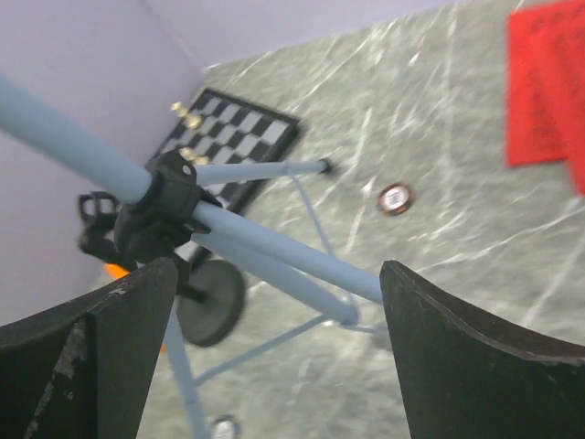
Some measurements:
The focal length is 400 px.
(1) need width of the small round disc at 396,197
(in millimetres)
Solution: 38 millimetres
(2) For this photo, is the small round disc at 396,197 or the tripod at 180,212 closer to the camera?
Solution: the tripod
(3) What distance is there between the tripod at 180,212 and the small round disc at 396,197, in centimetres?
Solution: 28.5 centimetres
